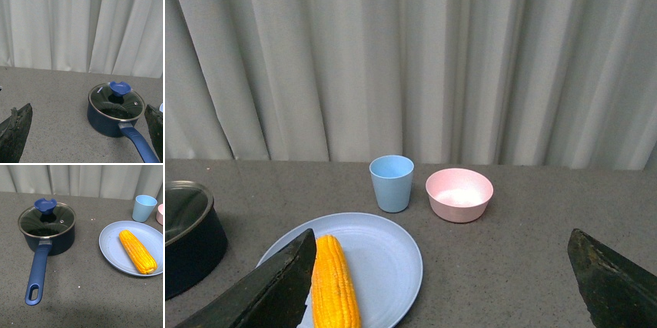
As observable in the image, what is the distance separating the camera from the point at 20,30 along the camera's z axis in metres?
0.615

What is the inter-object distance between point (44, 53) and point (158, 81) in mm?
604

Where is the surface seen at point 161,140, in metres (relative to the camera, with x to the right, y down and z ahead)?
(0.049, 0.036, 0.083)

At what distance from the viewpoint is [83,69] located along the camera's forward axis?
0.716 meters

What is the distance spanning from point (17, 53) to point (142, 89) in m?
0.638

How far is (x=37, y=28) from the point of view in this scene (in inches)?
23.97

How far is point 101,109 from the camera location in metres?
0.378

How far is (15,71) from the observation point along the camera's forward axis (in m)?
0.680

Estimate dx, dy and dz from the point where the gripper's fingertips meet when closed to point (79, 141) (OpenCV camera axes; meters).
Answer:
(-0.013, 0.151, 0.281)

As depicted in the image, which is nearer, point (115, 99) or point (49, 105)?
point (115, 99)

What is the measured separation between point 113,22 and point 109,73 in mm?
259

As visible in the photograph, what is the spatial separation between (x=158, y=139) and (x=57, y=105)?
435 millimetres

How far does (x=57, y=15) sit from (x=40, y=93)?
0.347 meters

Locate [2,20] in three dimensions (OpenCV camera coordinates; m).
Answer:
(-0.359, -0.279, 0.602)

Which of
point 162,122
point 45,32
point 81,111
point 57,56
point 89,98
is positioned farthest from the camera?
point 57,56

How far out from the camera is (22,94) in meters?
0.534

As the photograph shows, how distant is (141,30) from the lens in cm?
60.1

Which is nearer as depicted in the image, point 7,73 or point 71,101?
point 71,101

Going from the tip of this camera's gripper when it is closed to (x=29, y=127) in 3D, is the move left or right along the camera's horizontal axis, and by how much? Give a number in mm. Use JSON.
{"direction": "left", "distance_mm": 41}

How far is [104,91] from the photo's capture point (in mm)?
449

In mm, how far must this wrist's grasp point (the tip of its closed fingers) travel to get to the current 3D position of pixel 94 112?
296

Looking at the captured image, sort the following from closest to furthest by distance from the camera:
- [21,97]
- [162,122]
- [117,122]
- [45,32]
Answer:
[162,122] → [117,122] → [21,97] → [45,32]

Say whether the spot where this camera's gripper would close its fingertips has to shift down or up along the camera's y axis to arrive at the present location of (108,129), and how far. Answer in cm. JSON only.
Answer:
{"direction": "down", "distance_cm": 11.8}

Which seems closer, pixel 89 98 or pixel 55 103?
pixel 89 98

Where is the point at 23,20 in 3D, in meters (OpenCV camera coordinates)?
(-0.258, -0.270, 0.592)

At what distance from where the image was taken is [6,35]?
64.1 centimetres

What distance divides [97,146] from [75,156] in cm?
6.9
